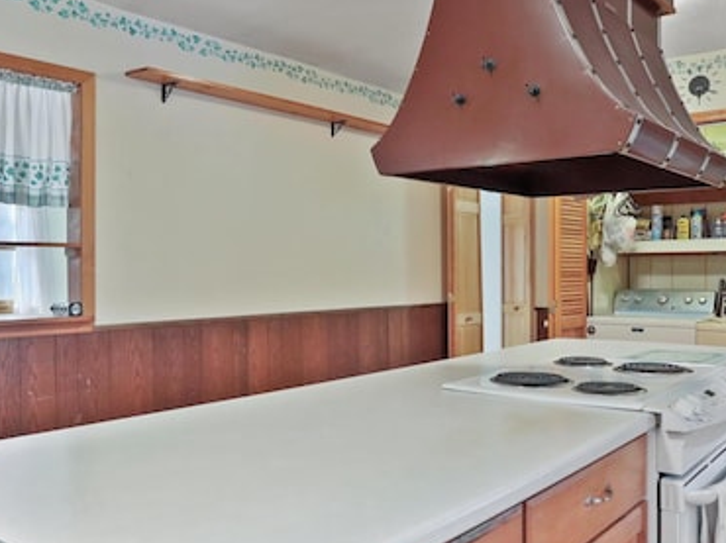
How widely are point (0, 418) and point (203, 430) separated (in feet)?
5.11

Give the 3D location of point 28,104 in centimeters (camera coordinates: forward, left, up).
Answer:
(283, 129, 65)

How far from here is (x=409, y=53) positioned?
3763 millimetres

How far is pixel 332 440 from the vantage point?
4.64 feet

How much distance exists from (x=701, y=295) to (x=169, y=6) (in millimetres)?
3433

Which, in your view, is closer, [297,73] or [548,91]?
[548,91]

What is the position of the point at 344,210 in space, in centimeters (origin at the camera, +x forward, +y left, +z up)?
(416, 11, 34)

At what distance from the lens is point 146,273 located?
10.4 ft

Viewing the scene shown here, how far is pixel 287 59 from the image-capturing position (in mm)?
3828

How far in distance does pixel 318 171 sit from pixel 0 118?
1.68m

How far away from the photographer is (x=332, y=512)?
39.0 inches

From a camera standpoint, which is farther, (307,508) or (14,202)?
(14,202)

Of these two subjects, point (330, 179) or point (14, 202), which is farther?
point (330, 179)

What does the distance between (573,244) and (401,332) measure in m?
1.14

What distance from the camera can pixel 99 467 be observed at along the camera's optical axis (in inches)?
48.2

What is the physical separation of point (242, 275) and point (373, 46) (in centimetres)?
130

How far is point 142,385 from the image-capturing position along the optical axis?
313cm

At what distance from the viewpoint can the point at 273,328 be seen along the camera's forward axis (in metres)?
3.68

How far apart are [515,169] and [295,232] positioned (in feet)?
6.13

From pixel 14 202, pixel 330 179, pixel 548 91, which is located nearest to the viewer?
pixel 548 91

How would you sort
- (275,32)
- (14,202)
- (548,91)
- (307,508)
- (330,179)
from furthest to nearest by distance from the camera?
(330,179) → (275,32) → (14,202) → (548,91) → (307,508)

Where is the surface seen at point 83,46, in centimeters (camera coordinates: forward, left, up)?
(296, 113, 91)

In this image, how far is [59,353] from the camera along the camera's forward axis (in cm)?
286
